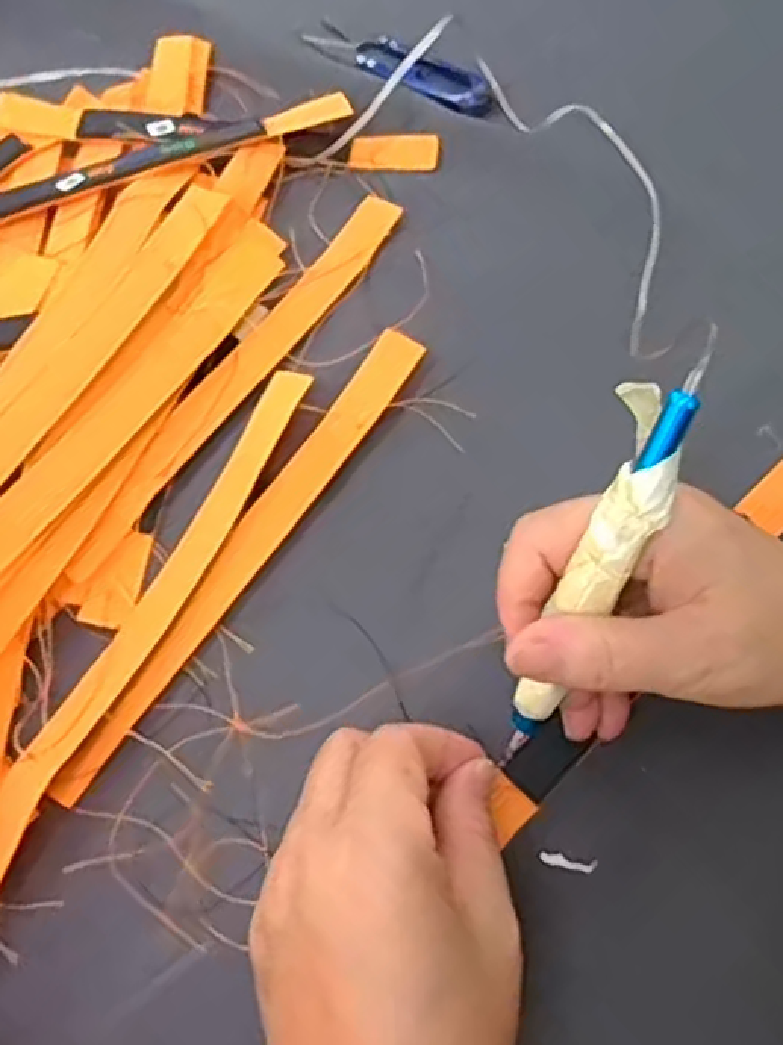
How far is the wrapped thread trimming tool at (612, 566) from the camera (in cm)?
26.5
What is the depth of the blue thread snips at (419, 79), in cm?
46.8
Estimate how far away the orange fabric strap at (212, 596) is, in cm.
34.4
